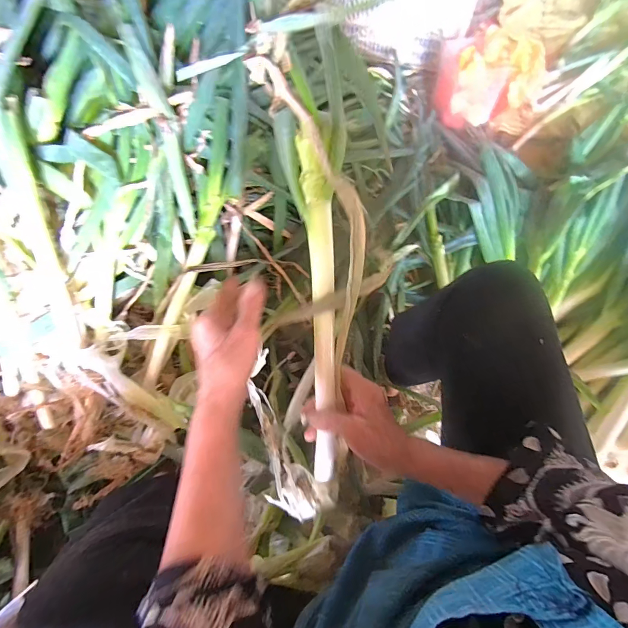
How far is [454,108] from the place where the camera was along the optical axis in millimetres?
940

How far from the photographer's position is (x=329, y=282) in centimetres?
37.2

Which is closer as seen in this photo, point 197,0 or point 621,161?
point 197,0

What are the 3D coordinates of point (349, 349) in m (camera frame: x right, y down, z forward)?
(0.067, 0.067, 0.663)

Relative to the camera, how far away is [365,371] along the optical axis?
2.185ft

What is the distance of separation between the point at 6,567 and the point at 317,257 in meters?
0.747

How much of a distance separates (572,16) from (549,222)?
81.2 cm

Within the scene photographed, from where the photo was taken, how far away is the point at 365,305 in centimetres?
77.1

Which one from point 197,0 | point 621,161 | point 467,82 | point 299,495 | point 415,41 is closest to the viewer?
point 299,495

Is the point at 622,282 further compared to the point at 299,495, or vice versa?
the point at 622,282

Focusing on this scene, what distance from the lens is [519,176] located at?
2.941 ft

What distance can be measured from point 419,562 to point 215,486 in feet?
0.700

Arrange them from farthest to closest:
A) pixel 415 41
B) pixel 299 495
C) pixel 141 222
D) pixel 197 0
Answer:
pixel 415 41 > pixel 197 0 > pixel 141 222 > pixel 299 495

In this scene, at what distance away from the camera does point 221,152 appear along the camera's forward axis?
661 millimetres

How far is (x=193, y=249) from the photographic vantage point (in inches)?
25.18

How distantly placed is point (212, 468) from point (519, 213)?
86.7 cm

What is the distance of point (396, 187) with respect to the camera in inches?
35.65

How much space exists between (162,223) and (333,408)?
18.22 inches

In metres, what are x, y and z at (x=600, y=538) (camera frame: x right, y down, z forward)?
(0.196, 0.153, 0.237)

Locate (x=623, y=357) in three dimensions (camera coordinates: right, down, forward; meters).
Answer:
(0.624, 0.087, 0.702)

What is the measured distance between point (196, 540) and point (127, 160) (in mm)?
601

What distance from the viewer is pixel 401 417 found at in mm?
693

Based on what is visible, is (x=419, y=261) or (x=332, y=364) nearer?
(x=332, y=364)
